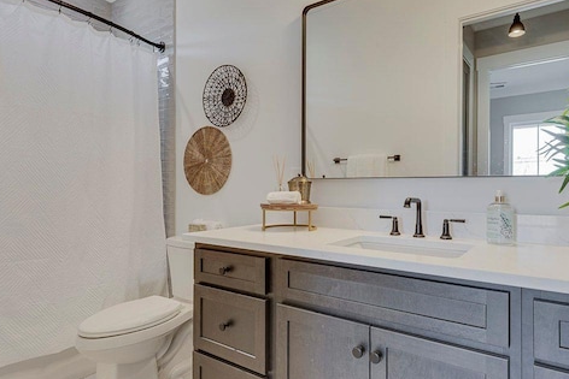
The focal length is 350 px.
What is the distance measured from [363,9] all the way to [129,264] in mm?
1941

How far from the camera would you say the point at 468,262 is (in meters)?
0.90

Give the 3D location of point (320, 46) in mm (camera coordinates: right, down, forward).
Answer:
(180, -705, 1719)

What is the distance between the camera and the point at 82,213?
81.2 inches

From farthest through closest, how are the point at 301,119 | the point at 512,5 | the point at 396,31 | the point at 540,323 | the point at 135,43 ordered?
the point at 135,43 > the point at 301,119 > the point at 396,31 > the point at 512,5 > the point at 540,323

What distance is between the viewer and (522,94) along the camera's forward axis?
121 centimetres

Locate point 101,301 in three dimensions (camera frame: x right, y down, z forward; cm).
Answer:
(-104, 64, 211)

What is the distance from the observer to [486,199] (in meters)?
1.29

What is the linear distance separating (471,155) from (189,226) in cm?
161

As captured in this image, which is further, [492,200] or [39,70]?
[39,70]

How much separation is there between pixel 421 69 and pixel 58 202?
194cm

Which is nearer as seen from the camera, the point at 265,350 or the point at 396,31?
the point at 265,350

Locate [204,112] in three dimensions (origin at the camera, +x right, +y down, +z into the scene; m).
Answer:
(-0.50, -0.49, 2.28)

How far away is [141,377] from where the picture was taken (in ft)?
5.89

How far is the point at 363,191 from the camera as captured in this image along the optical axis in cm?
161

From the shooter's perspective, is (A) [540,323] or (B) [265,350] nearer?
(A) [540,323]

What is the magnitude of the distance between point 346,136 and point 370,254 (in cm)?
76

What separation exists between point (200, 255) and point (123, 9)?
236cm

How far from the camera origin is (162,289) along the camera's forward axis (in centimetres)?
242

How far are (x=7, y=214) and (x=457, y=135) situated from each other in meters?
2.09

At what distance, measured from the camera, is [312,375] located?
1.13 meters

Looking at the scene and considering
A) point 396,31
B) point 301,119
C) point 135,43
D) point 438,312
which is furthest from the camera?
point 135,43

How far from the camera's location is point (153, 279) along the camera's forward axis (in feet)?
7.73
